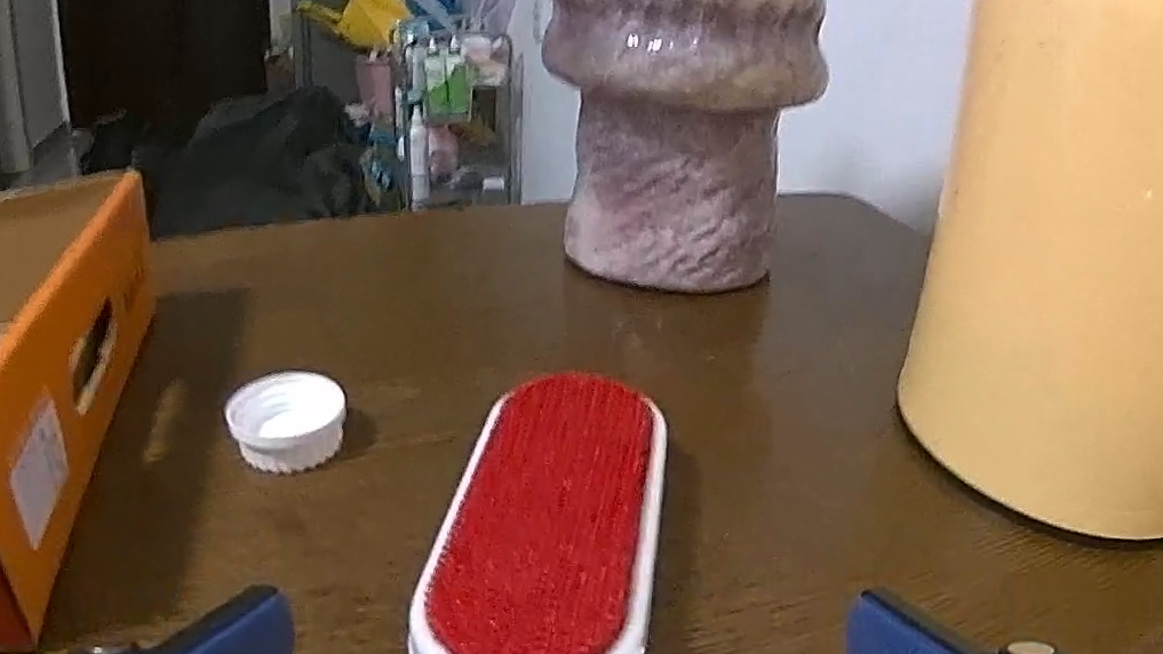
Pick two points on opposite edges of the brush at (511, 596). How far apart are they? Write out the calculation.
Real span: about 5.5 cm
Opposite edges: (418, 586), (649, 612)
Span in pixels = sqrt((649 - 418)^2 + (612 - 586)^2) = 232 px
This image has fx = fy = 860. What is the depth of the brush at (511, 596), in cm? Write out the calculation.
Distance = focal length * real span / span in pixels = 860 * 5.5 / 232 = 20.4 cm
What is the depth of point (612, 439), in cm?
24.6
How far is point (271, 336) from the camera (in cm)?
35.9
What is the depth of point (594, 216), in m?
0.410
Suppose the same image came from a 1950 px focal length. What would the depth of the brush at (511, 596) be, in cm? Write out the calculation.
Distance = focal length * real span / span in pixels = 1950 * 5.5 / 232 = 46.2 cm
